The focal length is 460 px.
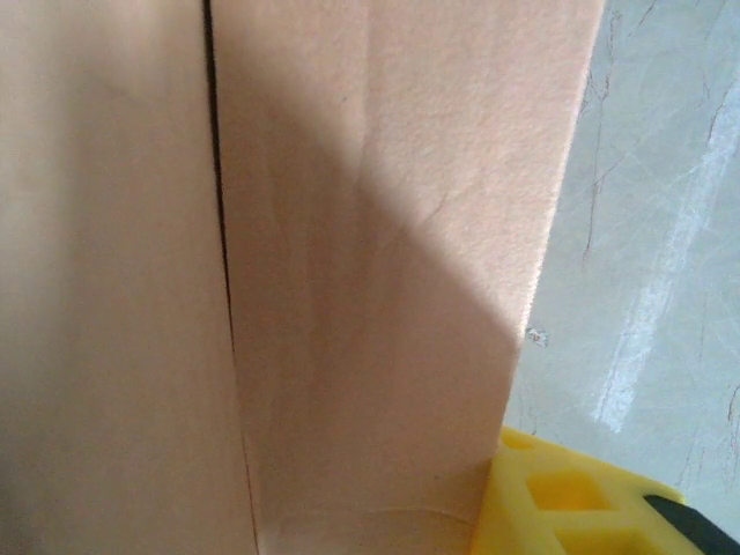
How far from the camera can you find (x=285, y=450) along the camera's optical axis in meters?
0.071

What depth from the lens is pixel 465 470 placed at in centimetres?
7.1

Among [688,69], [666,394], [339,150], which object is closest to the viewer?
[339,150]

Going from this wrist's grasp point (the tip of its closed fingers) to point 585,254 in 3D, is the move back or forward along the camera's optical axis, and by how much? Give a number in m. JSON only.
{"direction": "forward", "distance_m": 0.065}

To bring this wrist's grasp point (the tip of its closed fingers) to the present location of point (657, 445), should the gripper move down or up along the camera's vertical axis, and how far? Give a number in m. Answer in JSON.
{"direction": "down", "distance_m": 0.026}

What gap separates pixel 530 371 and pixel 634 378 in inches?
1.43

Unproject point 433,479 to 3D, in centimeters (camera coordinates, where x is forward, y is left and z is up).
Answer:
(7.1, -1.1, -3.2)

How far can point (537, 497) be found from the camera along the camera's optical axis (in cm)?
7.0

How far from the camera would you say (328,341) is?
0.207 feet

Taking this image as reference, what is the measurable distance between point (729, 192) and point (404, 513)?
14.9cm

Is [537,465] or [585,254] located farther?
[585,254]

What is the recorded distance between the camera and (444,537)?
0.076 m

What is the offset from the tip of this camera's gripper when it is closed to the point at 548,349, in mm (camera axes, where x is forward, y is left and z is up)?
(74, -67, 9)

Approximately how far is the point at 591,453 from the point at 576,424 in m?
0.013

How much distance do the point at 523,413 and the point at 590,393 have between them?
2.5 centimetres

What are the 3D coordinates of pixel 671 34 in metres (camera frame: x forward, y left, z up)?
(0.141, -0.096, 0.077)

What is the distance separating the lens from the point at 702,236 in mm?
150

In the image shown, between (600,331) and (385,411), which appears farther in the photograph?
(600,331)

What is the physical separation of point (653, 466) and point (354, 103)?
18.3cm

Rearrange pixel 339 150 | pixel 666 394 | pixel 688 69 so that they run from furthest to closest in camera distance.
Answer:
pixel 666 394
pixel 688 69
pixel 339 150

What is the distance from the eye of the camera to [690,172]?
14.7 centimetres

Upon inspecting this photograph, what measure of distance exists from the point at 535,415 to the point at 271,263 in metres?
0.147

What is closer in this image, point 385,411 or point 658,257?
point 385,411

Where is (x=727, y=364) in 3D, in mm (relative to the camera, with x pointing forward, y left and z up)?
(156, -127, -30)

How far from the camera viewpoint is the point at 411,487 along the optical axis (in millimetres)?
72

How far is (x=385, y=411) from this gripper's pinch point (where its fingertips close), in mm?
30

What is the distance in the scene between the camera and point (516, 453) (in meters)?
0.076
